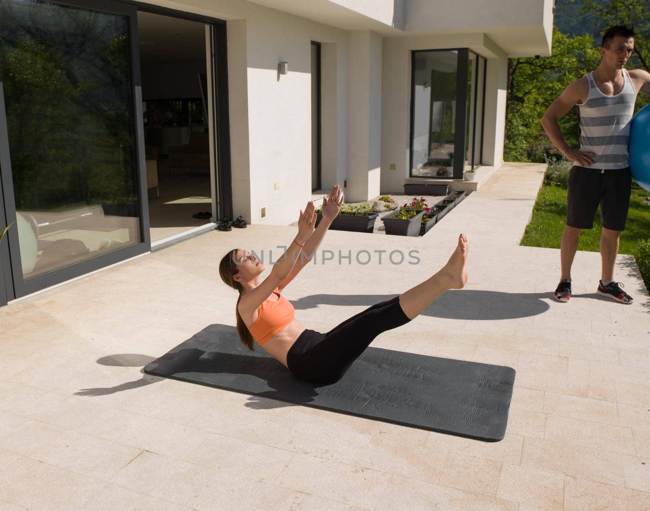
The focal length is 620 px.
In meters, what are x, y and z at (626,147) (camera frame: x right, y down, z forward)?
(2.18, -0.78, 4.44)

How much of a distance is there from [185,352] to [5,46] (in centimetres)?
266

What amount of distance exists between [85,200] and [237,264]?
287cm

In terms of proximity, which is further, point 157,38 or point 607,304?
point 157,38

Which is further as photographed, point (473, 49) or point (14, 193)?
point (473, 49)

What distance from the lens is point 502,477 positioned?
2.43 metres

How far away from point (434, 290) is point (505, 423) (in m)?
0.70

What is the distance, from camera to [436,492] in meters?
2.33

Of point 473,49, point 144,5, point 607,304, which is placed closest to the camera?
point 607,304

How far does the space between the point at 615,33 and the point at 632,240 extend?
5.67m

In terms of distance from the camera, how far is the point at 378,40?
10922 millimetres

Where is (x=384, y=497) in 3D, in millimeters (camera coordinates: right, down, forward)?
(222, 905, 2295)

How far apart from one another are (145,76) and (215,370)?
15.4m

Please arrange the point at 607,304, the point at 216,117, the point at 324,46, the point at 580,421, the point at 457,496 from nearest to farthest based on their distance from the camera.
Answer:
the point at 457,496 < the point at 580,421 < the point at 607,304 < the point at 216,117 < the point at 324,46

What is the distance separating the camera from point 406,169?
1216 cm

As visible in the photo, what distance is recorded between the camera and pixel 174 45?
12.4m

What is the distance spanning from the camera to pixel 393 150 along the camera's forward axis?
39.5 feet

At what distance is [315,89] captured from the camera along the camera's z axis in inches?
401

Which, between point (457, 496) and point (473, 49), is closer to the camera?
point (457, 496)

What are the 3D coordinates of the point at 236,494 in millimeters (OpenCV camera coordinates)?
(-333, 901, 2320)

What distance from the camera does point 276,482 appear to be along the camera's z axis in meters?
2.40

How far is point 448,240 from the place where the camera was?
681cm

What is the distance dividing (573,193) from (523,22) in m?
6.55
